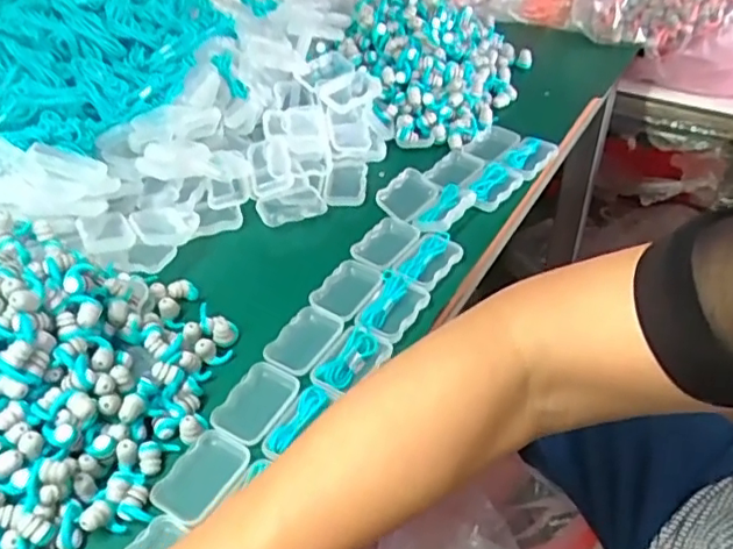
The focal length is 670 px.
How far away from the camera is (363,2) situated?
0.729m

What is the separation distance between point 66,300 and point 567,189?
0.696 metres

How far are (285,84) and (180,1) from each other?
165mm

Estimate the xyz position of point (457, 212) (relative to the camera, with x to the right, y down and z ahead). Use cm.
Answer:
(7.3, -5.0, 53.0)

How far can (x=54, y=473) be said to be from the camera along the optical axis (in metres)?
0.365

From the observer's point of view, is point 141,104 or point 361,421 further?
point 141,104

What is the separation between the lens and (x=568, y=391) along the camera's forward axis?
29.5cm

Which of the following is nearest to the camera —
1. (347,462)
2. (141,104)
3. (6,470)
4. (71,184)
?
(347,462)

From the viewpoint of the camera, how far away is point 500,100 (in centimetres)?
67.7

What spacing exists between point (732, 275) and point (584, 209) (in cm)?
76.0

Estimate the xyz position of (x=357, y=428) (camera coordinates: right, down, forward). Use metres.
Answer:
(-0.004, 0.068, 0.292)

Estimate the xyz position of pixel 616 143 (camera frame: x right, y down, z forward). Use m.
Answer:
(0.324, -0.170, 0.863)

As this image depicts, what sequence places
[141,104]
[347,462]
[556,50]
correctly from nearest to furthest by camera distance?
[347,462] < [141,104] < [556,50]

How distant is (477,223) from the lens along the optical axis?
1.868ft

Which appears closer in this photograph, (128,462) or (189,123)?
(128,462)

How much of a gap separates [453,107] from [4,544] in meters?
0.503

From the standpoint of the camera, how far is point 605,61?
0.736 metres

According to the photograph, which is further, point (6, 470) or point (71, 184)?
point (71, 184)

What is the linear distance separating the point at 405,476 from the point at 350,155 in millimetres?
387

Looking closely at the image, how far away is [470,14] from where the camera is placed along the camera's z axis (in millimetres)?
768

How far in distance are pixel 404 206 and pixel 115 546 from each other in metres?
0.341

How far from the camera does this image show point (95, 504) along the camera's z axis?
1.207 feet

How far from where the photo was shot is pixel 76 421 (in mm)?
385
